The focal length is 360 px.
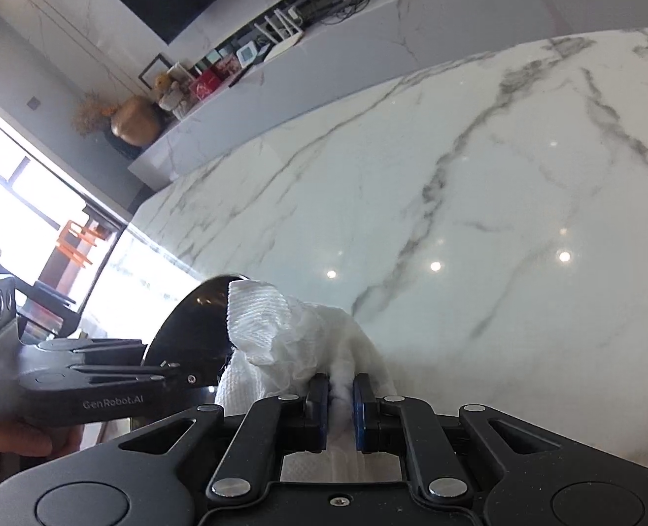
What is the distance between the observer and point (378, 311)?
0.227 m

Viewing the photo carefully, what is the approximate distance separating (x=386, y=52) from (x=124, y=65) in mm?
1645

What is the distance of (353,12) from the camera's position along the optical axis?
3.849 ft

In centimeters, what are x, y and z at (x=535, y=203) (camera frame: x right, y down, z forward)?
(12.9, -3.9, 19.9)

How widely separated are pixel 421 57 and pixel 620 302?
1.327 metres

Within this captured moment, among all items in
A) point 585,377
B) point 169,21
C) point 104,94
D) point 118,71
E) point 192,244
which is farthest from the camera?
point 104,94

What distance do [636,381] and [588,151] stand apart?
0.506 ft

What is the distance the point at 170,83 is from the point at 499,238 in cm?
220.8

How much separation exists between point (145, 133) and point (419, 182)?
2339 millimetres

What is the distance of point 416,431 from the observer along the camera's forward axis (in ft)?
0.243

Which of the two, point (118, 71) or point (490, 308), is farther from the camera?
point (118, 71)

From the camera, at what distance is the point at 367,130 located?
362 millimetres

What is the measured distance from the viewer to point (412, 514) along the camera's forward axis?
0.047 meters

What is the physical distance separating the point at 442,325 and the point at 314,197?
19.5 centimetres

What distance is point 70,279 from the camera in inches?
111.98

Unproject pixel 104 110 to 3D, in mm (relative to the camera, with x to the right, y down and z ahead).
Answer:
(-1508, -1077, 2052)

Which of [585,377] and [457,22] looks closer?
[585,377]

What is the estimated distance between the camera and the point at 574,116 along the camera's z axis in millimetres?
214

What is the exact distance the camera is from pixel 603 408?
11.8 centimetres

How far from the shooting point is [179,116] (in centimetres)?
193.3

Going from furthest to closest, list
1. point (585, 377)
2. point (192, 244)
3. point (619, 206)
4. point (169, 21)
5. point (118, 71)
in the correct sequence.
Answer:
point (118, 71) > point (169, 21) > point (192, 244) > point (619, 206) > point (585, 377)

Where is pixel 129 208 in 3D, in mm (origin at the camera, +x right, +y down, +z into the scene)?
(-1487, -443, 2529)

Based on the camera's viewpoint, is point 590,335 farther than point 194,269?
No
